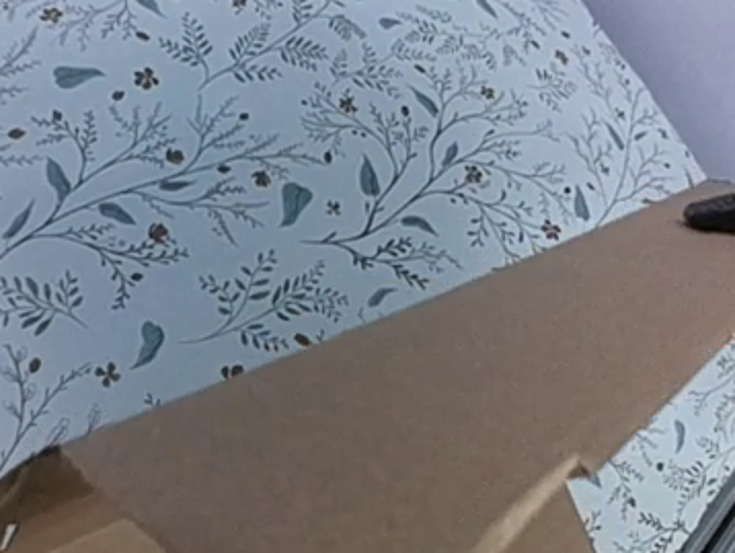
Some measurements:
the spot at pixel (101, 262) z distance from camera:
362 mm.
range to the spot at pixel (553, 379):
106 mm.
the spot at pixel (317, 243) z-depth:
428 mm.
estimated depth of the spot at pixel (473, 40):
580 mm.
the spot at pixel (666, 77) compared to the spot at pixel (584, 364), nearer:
The spot at pixel (584, 364).
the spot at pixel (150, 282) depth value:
371 mm.
